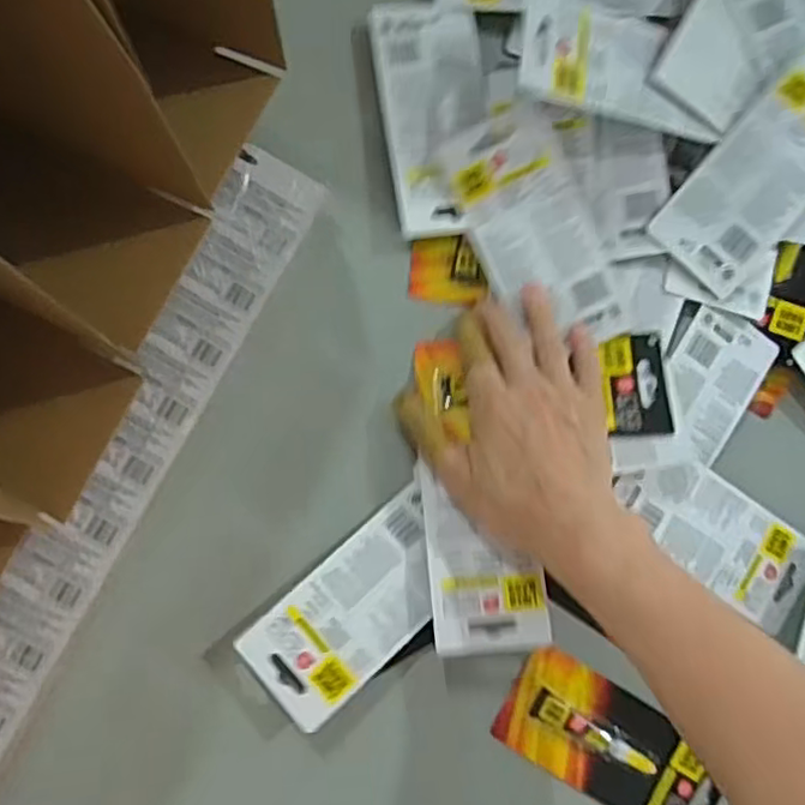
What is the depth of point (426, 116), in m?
0.485
